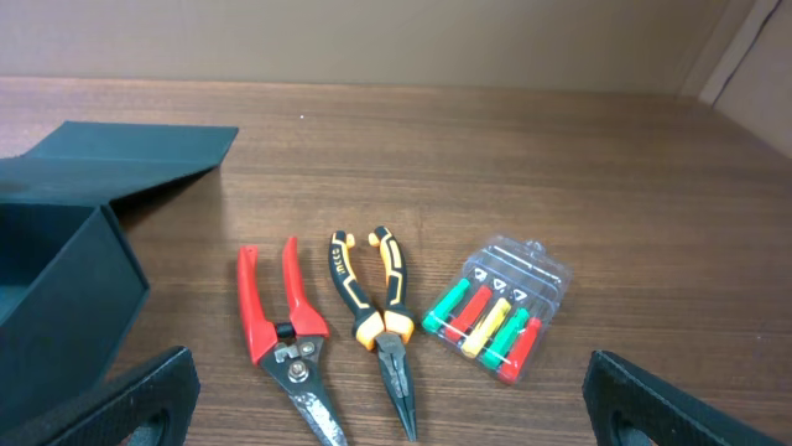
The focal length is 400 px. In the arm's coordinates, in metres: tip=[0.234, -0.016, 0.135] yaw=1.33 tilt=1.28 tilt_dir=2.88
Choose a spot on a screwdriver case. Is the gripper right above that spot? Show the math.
Screwdriver case: at (488, 317)
Going straight down, the gripper lands: below the picture
Offset right in the picture ≈ 0.074 m
Offset up in the picture ≈ 0.118 m
Picture right, in the arm's axes = (cos(yaw), sin(yaw)) = (cos(1.33), sin(1.33)) = (0.238, 0.971)
Picture up, in the arm's axes = (-sin(yaw), cos(yaw)) = (-0.971, 0.238)
Move = offset right × picture right + offset up × picture up = 0.074 × (0.238, 0.971) + 0.118 × (-0.971, 0.238) = (-0.097, 0.100) m
New position = tip + move = (0.234, -0.016) + (-0.097, 0.100) = (0.137, 0.084) m
Distance to move = √((-0.097)² + 0.100²) = 0.139 m
Lined up (within 0.02 m)? 0.139 ≥ 0.02, so no
